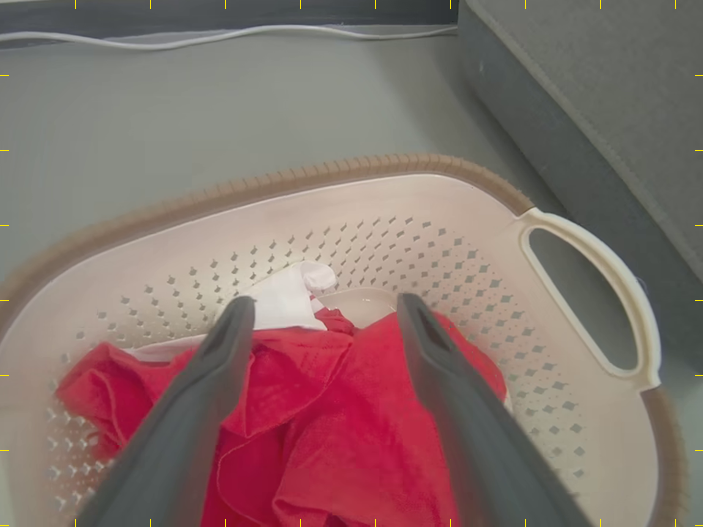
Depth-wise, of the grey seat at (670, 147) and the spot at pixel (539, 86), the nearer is the grey seat at (670, 147).
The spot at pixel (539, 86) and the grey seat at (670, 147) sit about 12.8 centimeters from each other.
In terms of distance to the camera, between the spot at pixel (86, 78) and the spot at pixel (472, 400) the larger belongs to the spot at pixel (86, 78).
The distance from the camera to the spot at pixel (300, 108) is 44.7 centimeters.
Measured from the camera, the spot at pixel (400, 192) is 23.6 centimeters away.
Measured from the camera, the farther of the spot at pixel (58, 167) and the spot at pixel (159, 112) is the spot at pixel (159, 112).
